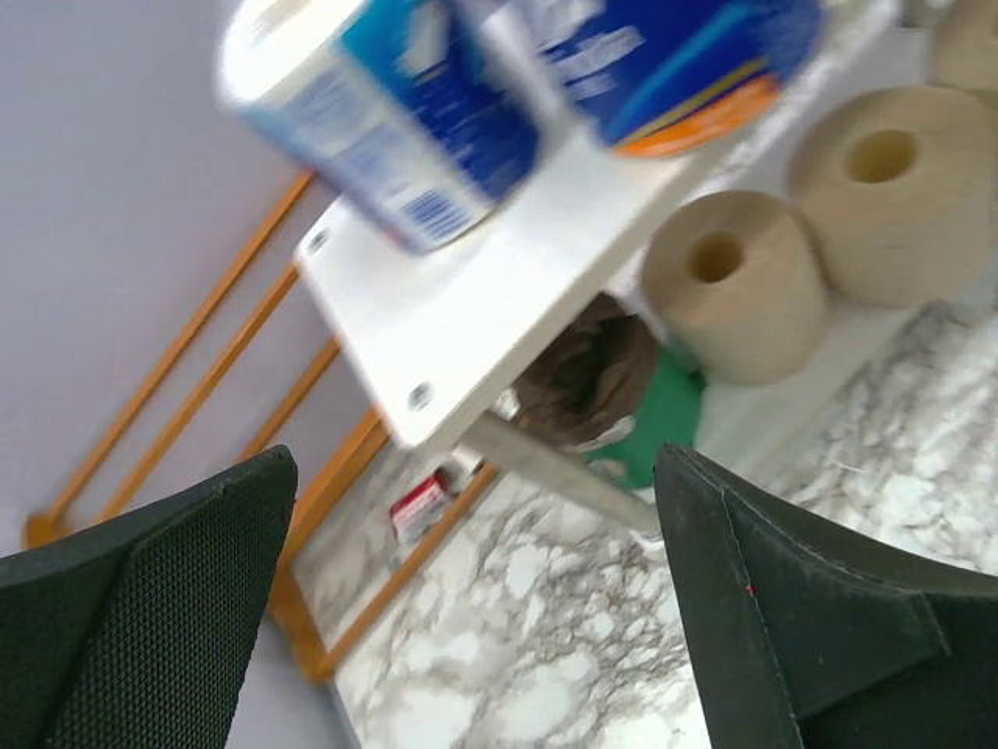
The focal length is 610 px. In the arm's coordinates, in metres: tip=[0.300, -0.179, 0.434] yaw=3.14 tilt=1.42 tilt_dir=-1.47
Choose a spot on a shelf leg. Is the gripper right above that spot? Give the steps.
Shelf leg: at (507, 445)
Going straight down, the gripper lands at: (793, 634)
Offset right in the picture: about -0.075 m
Offset up in the picture: about 0.070 m
Picture right, in the arm's axes = (cos(yaw), sin(yaw)) = (cos(3.14), sin(3.14)) = (-1.000, 0.002)
Picture up, in the arm's axes = (-sin(yaw), cos(yaw)) = (-0.002, -1.000)
Move = offset right * picture right + offset up * picture up = -0.075 * (-1.000, 0.002) + 0.070 * (-0.002, -1.000) = (0.075, -0.070) m
Goal = tip + move = (0.300, -0.179) + (0.075, -0.070) = (0.375, -0.249) m
Distance to move = sqrt(0.075^2 + (-0.070)^2) = 0.103 m
Lined up (within 0.02 m)? 0.103 >= 0.02, so no
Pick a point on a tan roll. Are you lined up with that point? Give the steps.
Tan roll: at (729, 276)
Going straight down, the gripper lands at: (793, 634)
Offset right in the picture: about 0.033 m (measured in the arm's xy plane; from this camera angle, the point appears left of the landing spot)
Offset up in the picture: about 0.224 m
Picture right, in the arm's axes = (cos(yaw), sin(yaw)) = (cos(3.14), sin(3.14)) = (-1.000, 0.002)
Picture up, in the arm's axes = (-sin(yaw), cos(yaw)) = (-0.002, -1.000)
Move = offset right * picture right + offset up * picture up = 0.033 * (-1.000, 0.002) + 0.224 * (-0.002, -1.000) = (-0.033, -0.224) m
Goal = tip + move = (0.300, -0.179) + (-0.033, -0.224) = (0.267, -0.403) m
Distance to move = sqrt((-0.033)^2 + (-0.224)^2) = 0.226 m
Lined up (within 0.02 m)? 0.226 >= 0.02, so no
